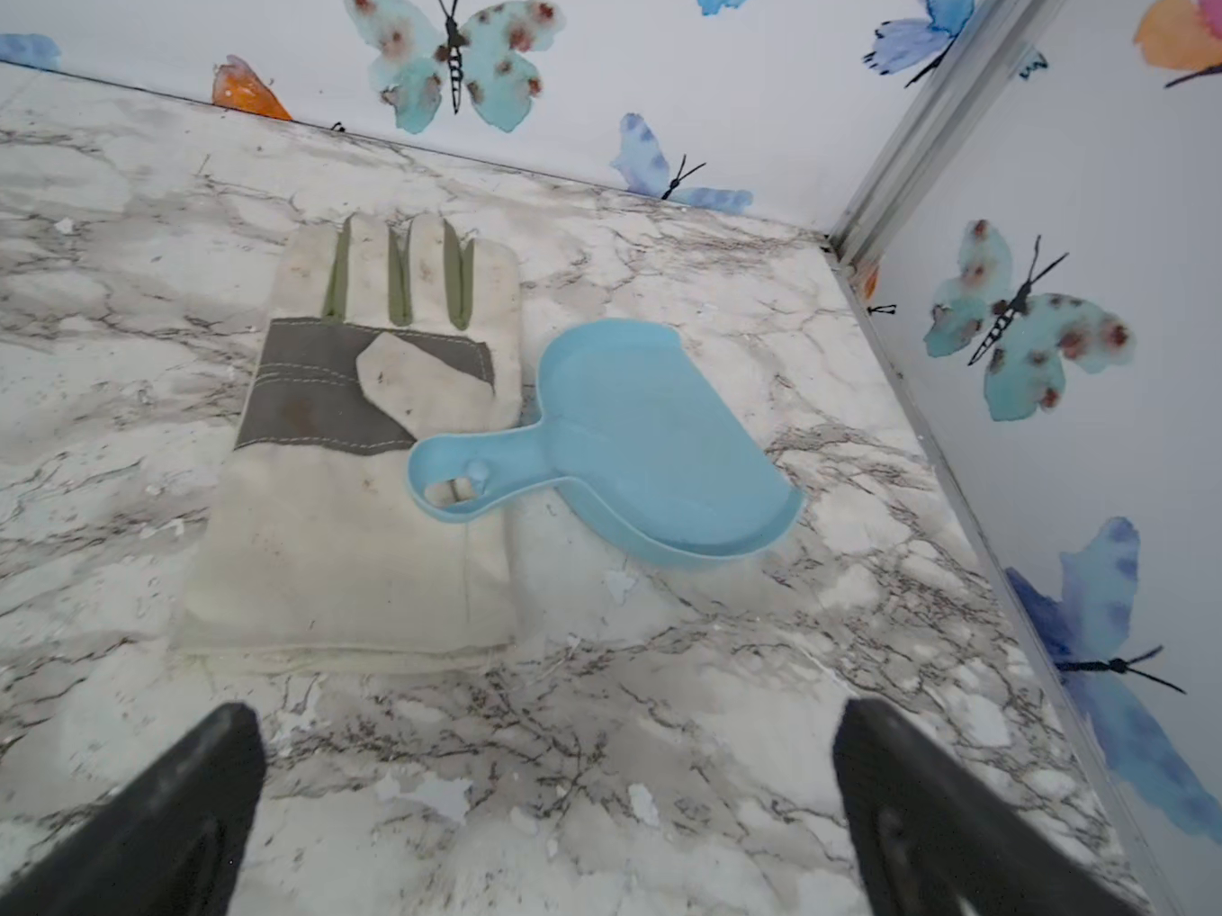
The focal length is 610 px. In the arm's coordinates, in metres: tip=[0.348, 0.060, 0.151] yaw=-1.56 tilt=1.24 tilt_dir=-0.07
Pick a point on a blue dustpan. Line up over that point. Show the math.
Blue dustpan: pixel (646, 440)
Where the gripper would land: (438, 884)
Offset right in the picture: about 0.085 m
Offset up in the picture: about 0.173 m
Picture right, in the arm's axes = (cos(yaw), sin(yaw)) = (cos(-1.56), sin(-1.56)) = (0.011, -1.000)
Picture up, in the arm's axes = (-sin(yaw), cos(yaw)) = (1.000, 0.011)
Move = offset right * picture right + offset up * picture up = 0.085 * (0.011, -1.000) + 0.173 * (1.000, 0.011) = (0.174, -0.083) m
Target = tip + move = (0.348, 0.060) + (0.174, -0.083) = (0.522, -0.023) m
Distance to move = sqrt(0.174^2 + (-0.083)^2) = 0.193 m
Lined up already (within 0.02 m)? 0.193 >= 0.02, so no
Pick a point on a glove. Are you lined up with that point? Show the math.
Glove: pixel (356, 469)
Where the gripper would land: (438, 884)
Offset right in the picture: about -0.055 m
Offset up in the picture: about 0.139 m
Picture right, in the arm's axes = (cos(yaw), sin(yaw)) = (cos(-1.56), sin(-1.56)) = (0.011, -1.000)
Picture up, in the arm's axes = (-sin(yaw), cos(yaw)) = (1.000, 0.011)
Move = offset right * picture right + offset up * picture up = -0.055 * (0.011, -1.000) + 0.139 * (1.000, 0.011) = (0.138, 0.057) m
Target = tip + move = (0.348, 0.060) + (0.138, 0.057) = (0.486, 0.117) m
Distance to move = sqrt(0.138^2 + 0.057^2) = 0.149 m
Lined up (within 0.02 m)? 0.149 >= 0.02, so no
